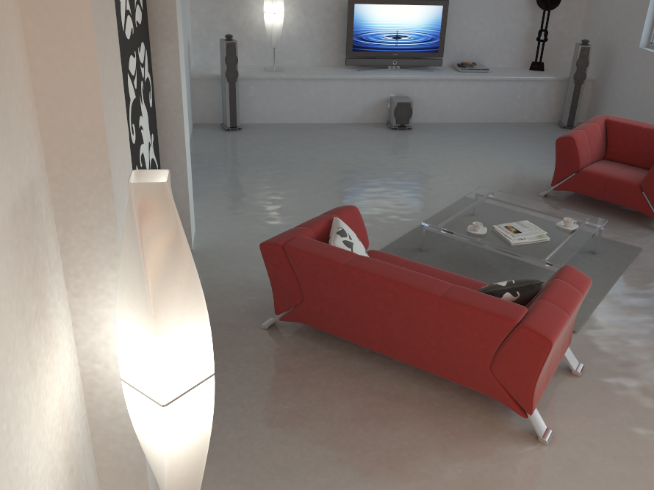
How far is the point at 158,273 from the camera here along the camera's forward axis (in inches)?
76.9

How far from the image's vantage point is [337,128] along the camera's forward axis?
8642mm

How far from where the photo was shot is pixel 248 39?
881 cm

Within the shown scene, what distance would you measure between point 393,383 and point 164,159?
2474mm

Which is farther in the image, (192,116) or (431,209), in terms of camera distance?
(192,116)

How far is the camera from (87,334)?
2.39 metres

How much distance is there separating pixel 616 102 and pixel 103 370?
797 cm

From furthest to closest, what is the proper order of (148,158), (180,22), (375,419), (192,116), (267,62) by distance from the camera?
1. (267,62)
2. (192,116)
3. (180,22)
4. (148,158)
5. (375,419)

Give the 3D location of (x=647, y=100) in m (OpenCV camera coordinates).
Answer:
(3.87, -1.75, 7.84)

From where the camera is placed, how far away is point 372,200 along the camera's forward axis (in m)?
6.45

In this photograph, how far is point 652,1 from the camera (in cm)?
774

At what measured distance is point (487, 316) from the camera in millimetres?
3264

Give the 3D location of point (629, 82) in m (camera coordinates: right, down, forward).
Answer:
(3.82, -2.05, 8.21)

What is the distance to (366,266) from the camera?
12.0ft

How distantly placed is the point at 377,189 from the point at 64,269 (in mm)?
4723

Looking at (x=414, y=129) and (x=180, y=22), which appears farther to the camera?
(x=414, y=129)

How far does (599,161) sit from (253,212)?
11.6 feet

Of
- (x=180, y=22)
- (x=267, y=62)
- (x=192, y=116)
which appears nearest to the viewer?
(x=180, y=22)

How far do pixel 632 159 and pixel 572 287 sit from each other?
11.5 ft

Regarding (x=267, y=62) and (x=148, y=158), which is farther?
(x=267, y=62)

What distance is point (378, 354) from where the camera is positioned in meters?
4.15

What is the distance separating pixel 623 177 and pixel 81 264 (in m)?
5.33

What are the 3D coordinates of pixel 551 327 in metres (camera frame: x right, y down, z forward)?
(1.11, 0.41, 3.22)
